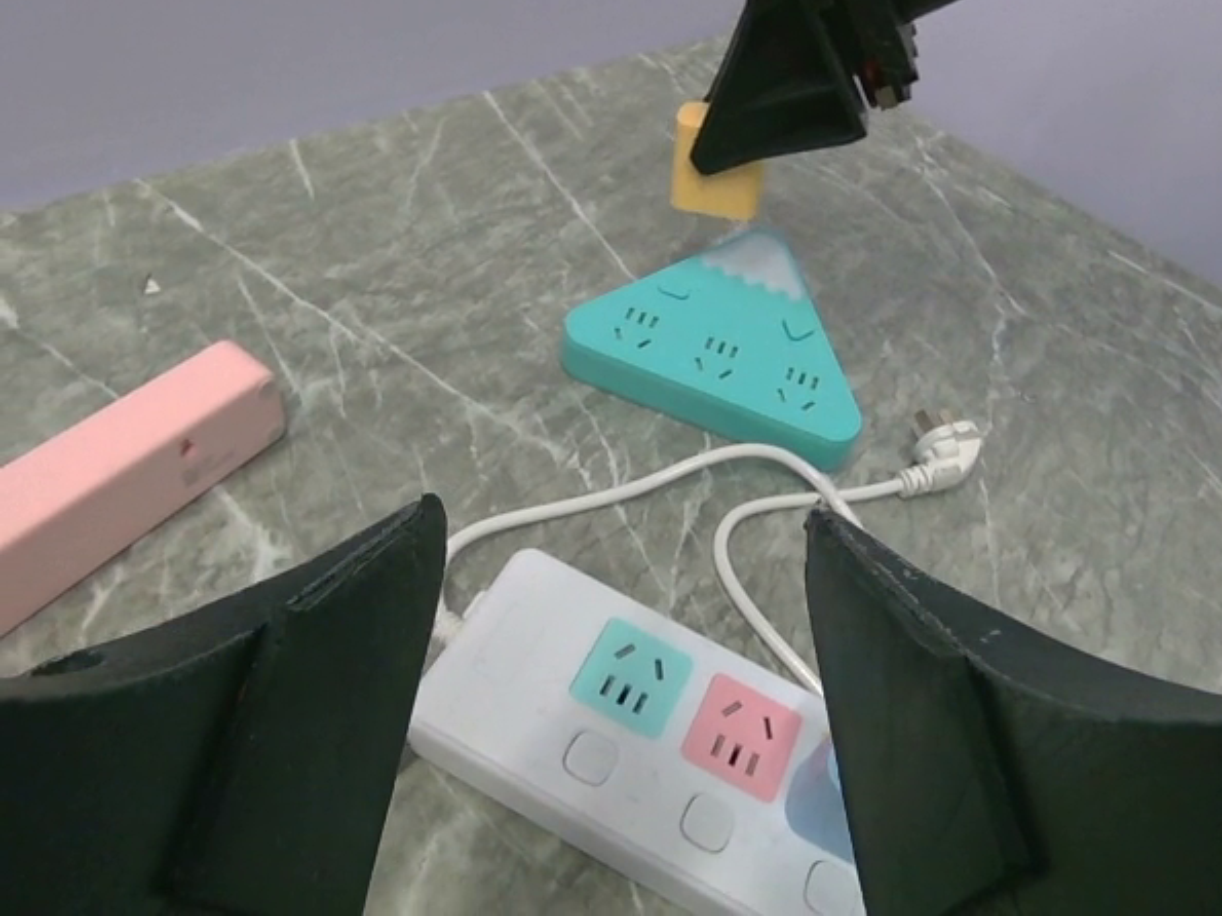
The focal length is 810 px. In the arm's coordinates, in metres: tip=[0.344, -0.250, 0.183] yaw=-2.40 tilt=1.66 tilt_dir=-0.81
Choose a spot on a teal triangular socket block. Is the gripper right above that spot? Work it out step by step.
Teal triangular socket block: at (713, 341)
Where the gripper would land: (557, 795)
Gap right in the picture ≈ 0.054 m
Gap up in the picture ≈ 0.215 m
Picture right, in the arm's axes = (cos(yaw), sin(yaw)) = (cos(-2.40), sin(-2.40)) = (-0.737, -0.675)
Picture up, in the arm's axes = (-sin(yaw), cos(yaw)) = (0.675, -0.737)
Move = gap right × picture right + gap up × picture up = 0.054 × (-0.737, -0.675) + 0.215 × (0.675, -0.737) = (0.105, -0.195) m
New position = tip + move = (0.344, -0.250) + (0.105, -0.195) = (0.449, -0.445) m
Length of the move = √(0.105² + (-0.195)²) = 0.221 m
Lined up (within 0.02 m)? 0.221 ≥ 0.02, so no
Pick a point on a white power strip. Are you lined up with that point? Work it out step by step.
White power strip: at (668, 756)
Where the gripper would land: (557, 795)
Gap right in the picture ≈ 0.035 m
Gap up in the picture ≈ 0.014 m
Picture right, in the arm's axes = (cos(yaw), sin(yaw)) = (cos(-2.40), sin(-2.40)) = (-0.737, -0.675)
Picture up, in the arm's axes = (-sin(yaw), cos(yaw)) = (0.675, -0.737)
Move = gap right × picture right + gap up × picture up = 0.035 × (-0.737, -0.675) + 0.014 × (0.675, -0.737) = (-0.016, -0.034) m
New position = tip + move = (0.344, -0.250) + (-0.016, -0.034) = (0.328, -0.284) m
Length of the move = √((-0.016)² + (-0.034)²) = 0.038 m
Lined up (within 0.02 m)? 0.038 ≥ 0.02, so no
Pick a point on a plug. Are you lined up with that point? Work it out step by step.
Plug: at (947, 452)
Where the gripper would land: (557, 795)
Gap right in the picture ≈ 0.173 m
Gap up in the picture ≈ 0.175 m
Picture right, in the arm's axes = (cos(yaw), sin(yaw)) = (cos(-2.40), sin(-2.40)) = (-0.737, -0.675)
Picture up, in the arm's axes = (-sin(yaw), cos(yaw)) = (0.675, -0.737)
Move = gap right × picture right + gap up × picture up = 0.173 × (-0.737, -0.675) + 0.175 × (0.675, -0.737) = (-0.009, -0.246) m
New position = tip + move = (0.344, -0.250) + (-0.009, -0.246) = (0.335, -0.496) m
Length of the move = √((-0.009)² + (-0.246)²) = 0.246 m
Lined up (within 0.02 m)? 0.246 ≥ 0.02, so no
